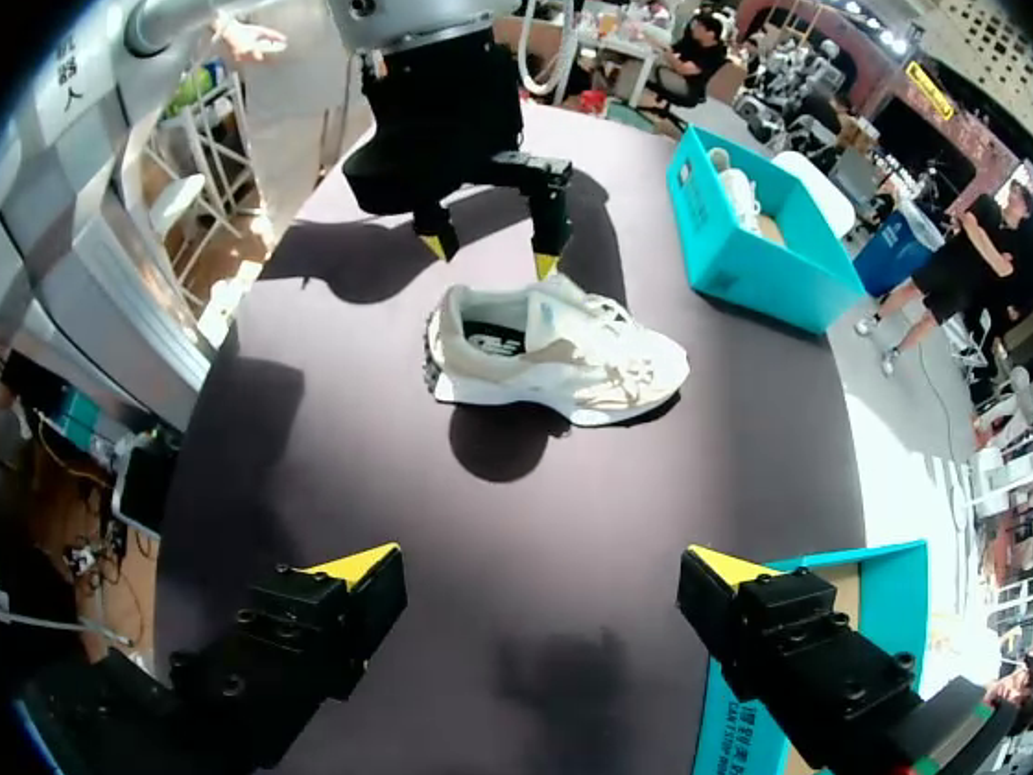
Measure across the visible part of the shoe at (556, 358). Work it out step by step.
Real size ≈ 12.8 cm
Edge pixels: (548, 407), (570, 281)
Size in the image = √((570 − 548)² + (407 − 281)²) = 128 px
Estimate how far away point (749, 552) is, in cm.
40.1
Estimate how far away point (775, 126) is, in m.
2.722
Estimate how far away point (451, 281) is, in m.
0.472
